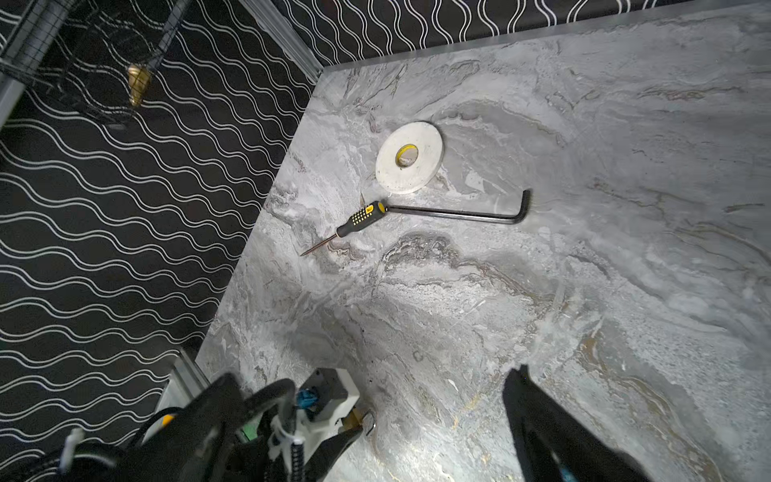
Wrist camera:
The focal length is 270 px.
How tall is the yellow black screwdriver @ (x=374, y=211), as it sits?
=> 0.03 m
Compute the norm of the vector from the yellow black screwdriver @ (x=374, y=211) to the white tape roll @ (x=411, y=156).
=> 0.11 m
